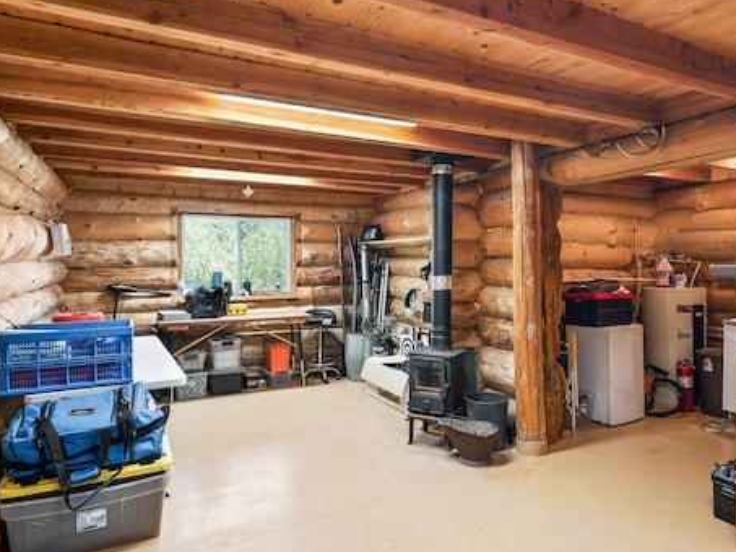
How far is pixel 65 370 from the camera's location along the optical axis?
10.4 ft

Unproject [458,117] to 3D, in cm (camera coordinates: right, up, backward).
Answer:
(61, 105, -345)

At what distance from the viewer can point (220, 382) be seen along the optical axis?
6293 mm

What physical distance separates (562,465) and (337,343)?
13.9 ft

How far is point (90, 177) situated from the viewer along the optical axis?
629 centimetres

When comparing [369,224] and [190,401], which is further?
[369,224]

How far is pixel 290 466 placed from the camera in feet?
12.9

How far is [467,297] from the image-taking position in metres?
5.28

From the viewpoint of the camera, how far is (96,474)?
9.03 ft

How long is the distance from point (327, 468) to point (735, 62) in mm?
3648

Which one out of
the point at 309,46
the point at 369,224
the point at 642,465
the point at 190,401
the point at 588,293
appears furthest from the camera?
the point at 369,224

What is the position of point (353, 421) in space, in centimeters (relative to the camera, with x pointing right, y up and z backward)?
(-14, -144, -507)

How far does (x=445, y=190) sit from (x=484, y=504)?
2.68m

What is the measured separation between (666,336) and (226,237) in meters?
5.49

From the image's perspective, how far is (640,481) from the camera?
344cm

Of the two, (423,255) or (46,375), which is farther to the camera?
(423,255)

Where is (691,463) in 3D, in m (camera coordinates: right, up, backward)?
(2.50, -1.45, -3.74)

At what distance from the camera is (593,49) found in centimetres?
223

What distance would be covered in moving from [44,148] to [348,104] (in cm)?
311

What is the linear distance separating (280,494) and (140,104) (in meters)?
2.61

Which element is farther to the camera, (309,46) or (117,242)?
(117,242)

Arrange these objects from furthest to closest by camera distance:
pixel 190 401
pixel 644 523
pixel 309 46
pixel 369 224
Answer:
pixel 369 224, pixel 190 401, pixel 644 523, pixel 309 46

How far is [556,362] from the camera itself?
4.39 m
